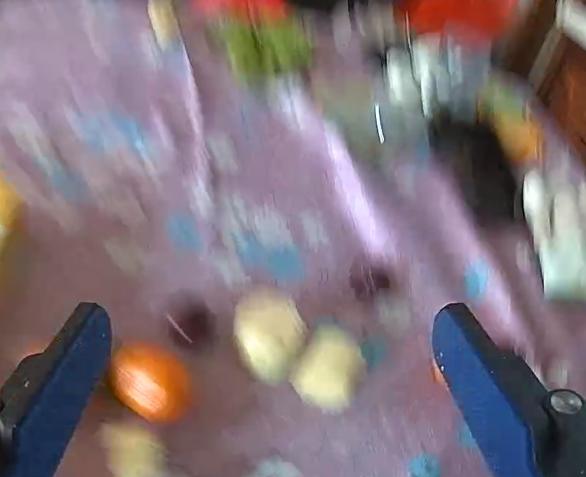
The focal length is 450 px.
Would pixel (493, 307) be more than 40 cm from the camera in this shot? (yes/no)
No
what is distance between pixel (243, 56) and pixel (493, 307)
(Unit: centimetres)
37.6
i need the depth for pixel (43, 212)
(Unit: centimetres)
29.5
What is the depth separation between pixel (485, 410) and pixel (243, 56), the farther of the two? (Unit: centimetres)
40.2
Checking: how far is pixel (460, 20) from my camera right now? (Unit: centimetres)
105.8
